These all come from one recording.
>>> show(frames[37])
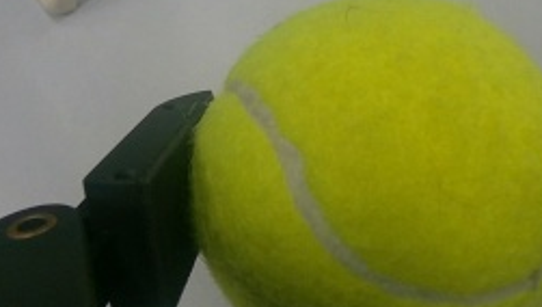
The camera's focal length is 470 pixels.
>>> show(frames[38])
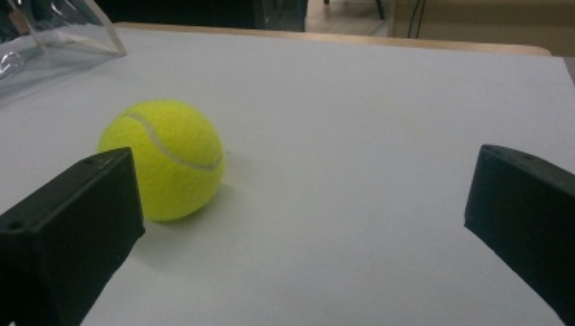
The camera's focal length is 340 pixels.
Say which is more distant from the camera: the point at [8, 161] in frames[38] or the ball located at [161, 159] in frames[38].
The point at [8, 161] in frames[38].
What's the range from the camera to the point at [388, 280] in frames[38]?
153 mm.
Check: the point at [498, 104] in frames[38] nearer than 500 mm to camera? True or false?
True.
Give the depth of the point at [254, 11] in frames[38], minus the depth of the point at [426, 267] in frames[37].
1406 mm.
